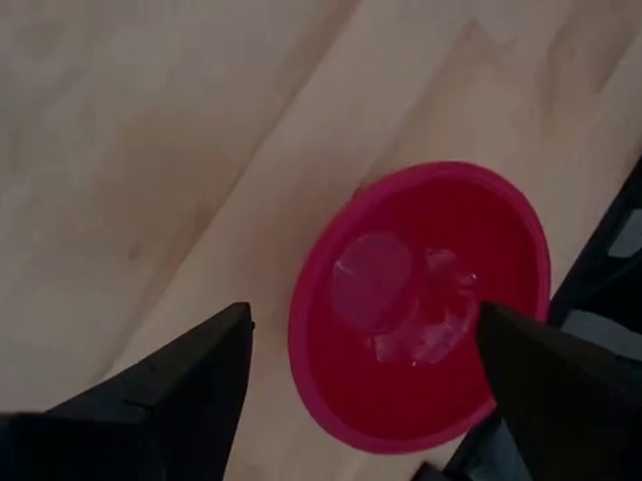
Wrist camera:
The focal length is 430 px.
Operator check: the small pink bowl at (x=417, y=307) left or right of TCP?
For the small pink bowl at (x=417, y=307), it's right.
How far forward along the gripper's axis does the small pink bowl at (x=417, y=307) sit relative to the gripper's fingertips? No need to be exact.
0.09 m.
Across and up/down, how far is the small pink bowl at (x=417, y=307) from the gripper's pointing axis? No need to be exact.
The gripper should go 0.03 m to the right and 0.04 m down.
